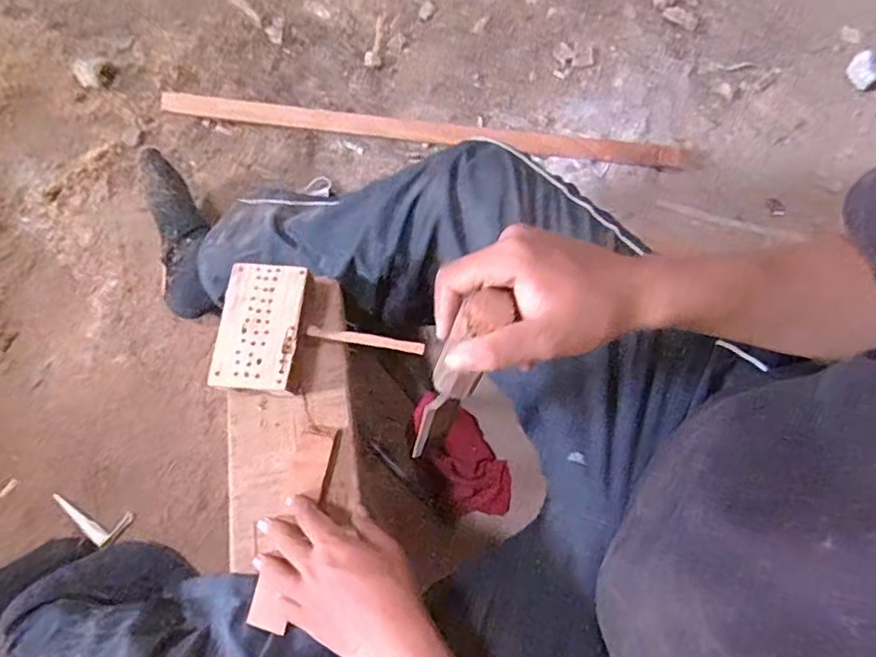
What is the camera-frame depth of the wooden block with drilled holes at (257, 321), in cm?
54.4
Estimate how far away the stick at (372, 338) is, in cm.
54.2
